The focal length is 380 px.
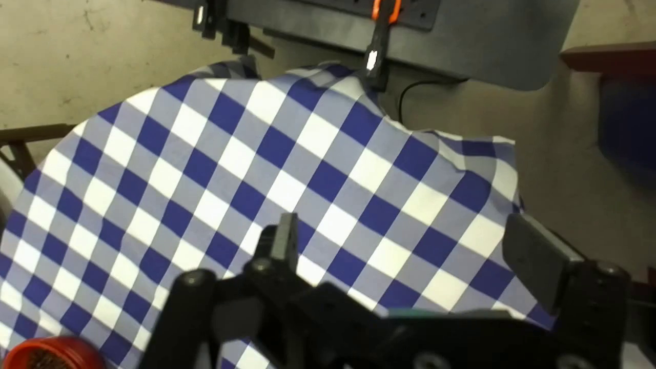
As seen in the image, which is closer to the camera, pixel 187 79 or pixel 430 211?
pixel 430 211

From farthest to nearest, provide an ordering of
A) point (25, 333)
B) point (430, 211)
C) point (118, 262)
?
point (25, 333)
point (118, 262)
point (430, 211)

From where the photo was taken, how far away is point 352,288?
50.5 cm

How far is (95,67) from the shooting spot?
140.4 cm

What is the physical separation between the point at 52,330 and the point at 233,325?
2.347 ft

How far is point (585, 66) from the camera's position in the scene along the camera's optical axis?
893 mm

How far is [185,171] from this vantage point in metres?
0.523

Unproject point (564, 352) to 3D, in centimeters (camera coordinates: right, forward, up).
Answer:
(4.6, 7.5, -3.3)

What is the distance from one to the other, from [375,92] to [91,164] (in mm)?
424

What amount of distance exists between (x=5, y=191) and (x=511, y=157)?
50.62 inches

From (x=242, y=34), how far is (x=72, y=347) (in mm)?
534

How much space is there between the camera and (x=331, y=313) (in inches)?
3.50

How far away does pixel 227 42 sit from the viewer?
51.0 cm

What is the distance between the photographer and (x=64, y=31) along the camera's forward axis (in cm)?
139.7

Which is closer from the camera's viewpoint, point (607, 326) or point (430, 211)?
point (607, 326)

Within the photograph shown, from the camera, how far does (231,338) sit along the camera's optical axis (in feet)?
0.373

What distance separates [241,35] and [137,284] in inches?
15.96

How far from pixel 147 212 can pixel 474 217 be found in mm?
451

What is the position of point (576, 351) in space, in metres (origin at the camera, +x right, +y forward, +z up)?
(0.049, 0.075, -0.033)

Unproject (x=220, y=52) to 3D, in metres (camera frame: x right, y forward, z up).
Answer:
(-0.376, 1.295, 0.459)

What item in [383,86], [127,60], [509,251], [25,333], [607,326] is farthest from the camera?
[127,60]

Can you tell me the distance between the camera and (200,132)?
0.508 meters

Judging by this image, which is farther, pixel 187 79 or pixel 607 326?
pixel 187 79
